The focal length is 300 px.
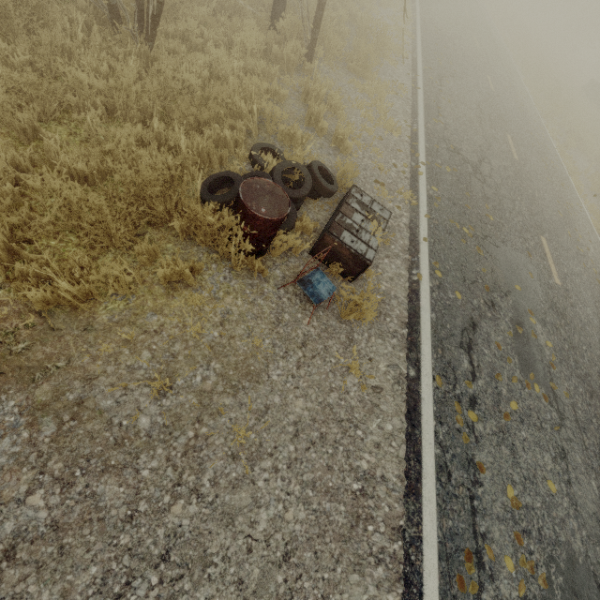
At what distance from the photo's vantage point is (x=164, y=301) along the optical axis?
320 cm

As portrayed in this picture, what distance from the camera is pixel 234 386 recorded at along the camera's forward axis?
10.1 feet

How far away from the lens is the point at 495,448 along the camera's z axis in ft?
12.7

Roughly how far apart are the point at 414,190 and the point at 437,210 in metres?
0.62

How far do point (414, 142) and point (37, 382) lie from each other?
26.9ft

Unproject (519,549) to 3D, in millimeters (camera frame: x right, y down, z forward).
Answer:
(2447, 2781, 3340)

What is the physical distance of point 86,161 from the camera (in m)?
3.51

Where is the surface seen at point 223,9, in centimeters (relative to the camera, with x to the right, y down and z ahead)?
(-167, -634, 655)

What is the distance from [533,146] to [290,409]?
1340 cm

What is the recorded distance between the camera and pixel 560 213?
8.77m

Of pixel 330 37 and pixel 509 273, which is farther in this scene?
pixel 330 37

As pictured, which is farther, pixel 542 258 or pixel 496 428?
pixel 542 258

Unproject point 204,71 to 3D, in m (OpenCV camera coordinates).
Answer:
(-1.65, -3.95, 5.20)

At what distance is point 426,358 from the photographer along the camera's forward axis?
4148 millimetres

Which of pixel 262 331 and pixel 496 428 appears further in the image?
pixel 496 428

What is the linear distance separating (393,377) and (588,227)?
1036 cm

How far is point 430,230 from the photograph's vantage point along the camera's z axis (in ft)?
18.6

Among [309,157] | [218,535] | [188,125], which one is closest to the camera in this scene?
[218,535]

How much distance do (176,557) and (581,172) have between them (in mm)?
18412

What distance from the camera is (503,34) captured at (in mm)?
22484

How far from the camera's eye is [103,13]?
4.71 m

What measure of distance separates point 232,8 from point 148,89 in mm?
4343

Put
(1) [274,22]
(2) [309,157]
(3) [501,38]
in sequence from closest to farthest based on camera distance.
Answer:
(2) [309,157]
(1) [274,22]
(3) [501,38]
